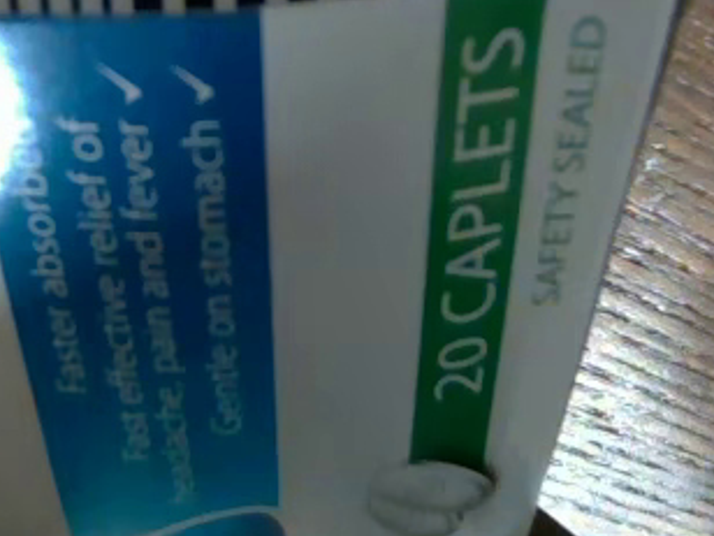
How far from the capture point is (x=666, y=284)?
0.270 ft

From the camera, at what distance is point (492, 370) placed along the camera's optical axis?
56 mm

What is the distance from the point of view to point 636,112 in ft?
0.158

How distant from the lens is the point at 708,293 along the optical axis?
84mm

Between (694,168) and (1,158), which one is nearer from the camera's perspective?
(1,158)

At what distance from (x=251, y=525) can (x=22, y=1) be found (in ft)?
0.137

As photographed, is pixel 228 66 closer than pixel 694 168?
Yes

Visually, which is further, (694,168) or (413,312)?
(694,168)

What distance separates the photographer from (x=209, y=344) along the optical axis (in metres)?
0.050

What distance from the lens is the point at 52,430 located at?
0.052 m

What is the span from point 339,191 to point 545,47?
14 mm

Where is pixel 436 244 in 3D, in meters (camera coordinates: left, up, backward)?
(-0.005, 0.002, -0.050)

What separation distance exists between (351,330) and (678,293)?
1.81 inches

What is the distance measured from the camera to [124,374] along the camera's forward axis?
5.0cm

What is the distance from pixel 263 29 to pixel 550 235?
0.077ft

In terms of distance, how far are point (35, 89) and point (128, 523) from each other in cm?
3.5

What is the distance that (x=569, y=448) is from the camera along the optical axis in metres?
0.095

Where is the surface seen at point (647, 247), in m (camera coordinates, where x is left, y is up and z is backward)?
(-0.029, 0.002, -0.080)

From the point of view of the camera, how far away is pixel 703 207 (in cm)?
7.8

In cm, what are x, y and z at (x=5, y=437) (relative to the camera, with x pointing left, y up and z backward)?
(2.5, -1.2, -5.2)

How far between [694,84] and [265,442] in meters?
0.049
